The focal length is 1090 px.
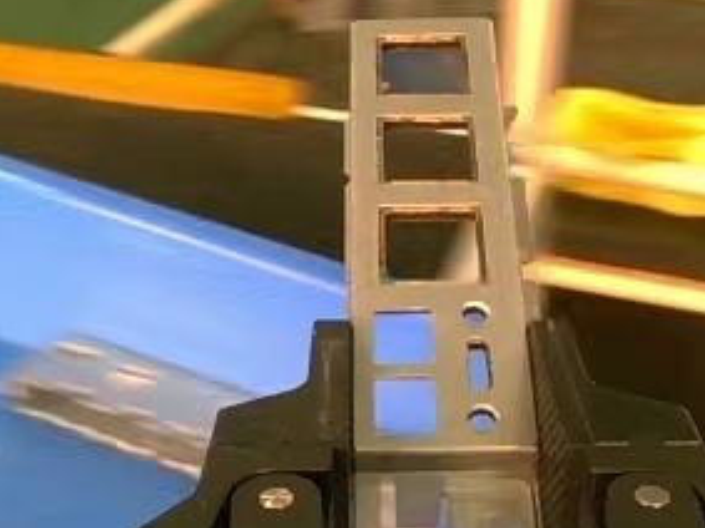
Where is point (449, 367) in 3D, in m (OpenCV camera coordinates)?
(0.015, 0.016, 0.162)

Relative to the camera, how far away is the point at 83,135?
608 millimetres

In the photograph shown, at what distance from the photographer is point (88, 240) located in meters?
0.384

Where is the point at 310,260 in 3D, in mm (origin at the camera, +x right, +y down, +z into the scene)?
(-14, -1, 363)

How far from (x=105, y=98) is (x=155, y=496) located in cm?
35.7

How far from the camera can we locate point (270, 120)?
63.2cm

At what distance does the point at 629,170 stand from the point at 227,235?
0.629m

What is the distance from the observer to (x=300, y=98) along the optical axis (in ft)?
2.165

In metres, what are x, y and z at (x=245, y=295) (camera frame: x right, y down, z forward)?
(-0.036, 0.011, 0.369)

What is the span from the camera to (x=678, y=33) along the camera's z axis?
1.376m

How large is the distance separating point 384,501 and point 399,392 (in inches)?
0.77

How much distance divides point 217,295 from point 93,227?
5.0 cm

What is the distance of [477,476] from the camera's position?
0.497 feet

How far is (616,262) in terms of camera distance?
95.0 cm

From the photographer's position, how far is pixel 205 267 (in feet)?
1.216

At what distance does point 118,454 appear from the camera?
1.208 ft
